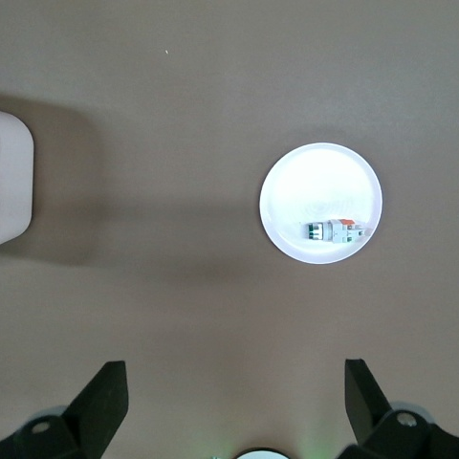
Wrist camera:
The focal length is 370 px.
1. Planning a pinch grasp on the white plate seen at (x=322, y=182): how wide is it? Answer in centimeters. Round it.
Approx. 18 cm.
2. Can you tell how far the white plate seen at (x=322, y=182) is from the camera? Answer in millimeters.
Approx. 569 mm.
